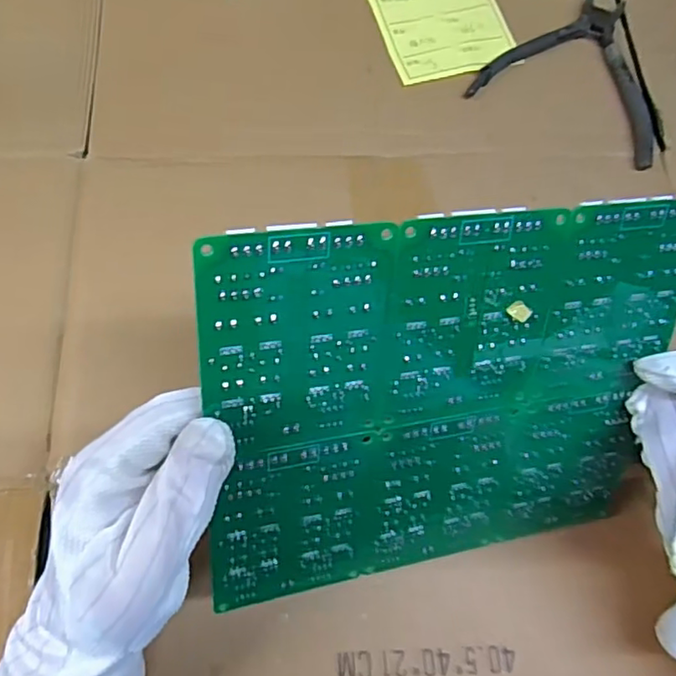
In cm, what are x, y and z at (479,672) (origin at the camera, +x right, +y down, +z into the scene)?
(7.0, 16.6, 31.4)

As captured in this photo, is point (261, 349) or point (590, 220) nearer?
point (261, 349)

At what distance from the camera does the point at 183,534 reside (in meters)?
0.212

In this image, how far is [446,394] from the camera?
0.815 feet

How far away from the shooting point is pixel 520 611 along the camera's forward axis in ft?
1.063

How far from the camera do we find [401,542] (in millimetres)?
287

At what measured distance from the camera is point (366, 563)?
0.287m

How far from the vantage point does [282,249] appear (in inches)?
7.48

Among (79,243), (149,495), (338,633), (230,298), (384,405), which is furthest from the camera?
(79,243)

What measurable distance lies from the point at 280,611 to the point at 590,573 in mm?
164

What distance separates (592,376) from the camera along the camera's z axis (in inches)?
10.74

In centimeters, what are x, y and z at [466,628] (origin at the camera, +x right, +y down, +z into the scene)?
(6.5, 14.8, 32.0)

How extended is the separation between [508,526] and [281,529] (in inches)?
4.76

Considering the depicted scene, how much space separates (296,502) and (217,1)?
1.209 feet

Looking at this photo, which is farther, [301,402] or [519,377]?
[519,377]

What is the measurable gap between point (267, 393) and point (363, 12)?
34.1 centimetres

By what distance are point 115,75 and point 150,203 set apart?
107 millimetres

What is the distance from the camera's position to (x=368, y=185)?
382mm

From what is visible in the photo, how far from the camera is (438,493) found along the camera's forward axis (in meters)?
0.279

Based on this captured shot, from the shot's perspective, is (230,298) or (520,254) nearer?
(230,298)

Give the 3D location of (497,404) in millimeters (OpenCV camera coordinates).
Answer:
(68, 28, 261)

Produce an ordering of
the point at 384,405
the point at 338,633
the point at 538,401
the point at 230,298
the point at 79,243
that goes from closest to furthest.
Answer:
1. the point at 230,298
2. the point at 384,405
3. the point at 538,401
4. the point at 338,633
5. the point at 79,243

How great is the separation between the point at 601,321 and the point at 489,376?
5.4 centimetres
